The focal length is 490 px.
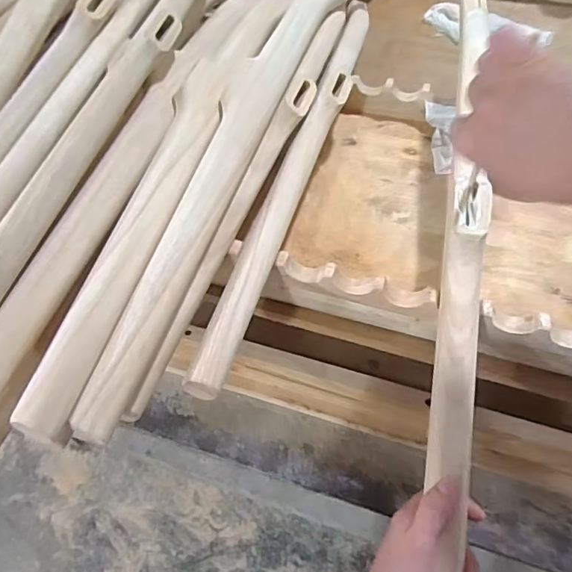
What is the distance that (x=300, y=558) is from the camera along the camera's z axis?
1.237 metres

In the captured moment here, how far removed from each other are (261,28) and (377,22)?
1.194 feet

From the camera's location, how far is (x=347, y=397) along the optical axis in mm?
607

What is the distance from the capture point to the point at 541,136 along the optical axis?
27.4 centimetres

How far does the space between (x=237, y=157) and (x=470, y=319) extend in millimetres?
278

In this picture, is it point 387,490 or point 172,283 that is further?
point 387,490

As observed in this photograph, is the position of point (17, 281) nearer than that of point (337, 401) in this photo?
Yes

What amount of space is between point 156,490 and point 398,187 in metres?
1.061

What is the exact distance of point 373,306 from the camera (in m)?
0.499

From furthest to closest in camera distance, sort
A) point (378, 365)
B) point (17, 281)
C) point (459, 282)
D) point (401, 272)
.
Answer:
point (378, 365)
point (401, 272)
point (459, 282)
point (17, 281)

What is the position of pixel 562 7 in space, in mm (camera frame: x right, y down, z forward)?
(514, -517, 884)

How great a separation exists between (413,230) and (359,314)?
131mm

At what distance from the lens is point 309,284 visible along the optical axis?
504 mm

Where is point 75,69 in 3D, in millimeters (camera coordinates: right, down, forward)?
(-241, -248, 539)

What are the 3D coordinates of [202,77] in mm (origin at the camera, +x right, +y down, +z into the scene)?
(-96, -241, 547)

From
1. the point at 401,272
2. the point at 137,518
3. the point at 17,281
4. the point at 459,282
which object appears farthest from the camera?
the point at 137,518

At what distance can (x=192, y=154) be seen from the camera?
19.90 inches

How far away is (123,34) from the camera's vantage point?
580 millimetres

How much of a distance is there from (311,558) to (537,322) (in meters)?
1.008

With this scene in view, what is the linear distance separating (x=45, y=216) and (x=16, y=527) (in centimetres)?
116.7

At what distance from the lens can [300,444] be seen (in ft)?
2.092

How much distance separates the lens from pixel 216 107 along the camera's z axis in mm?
539

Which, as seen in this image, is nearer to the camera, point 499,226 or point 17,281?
point 17,281
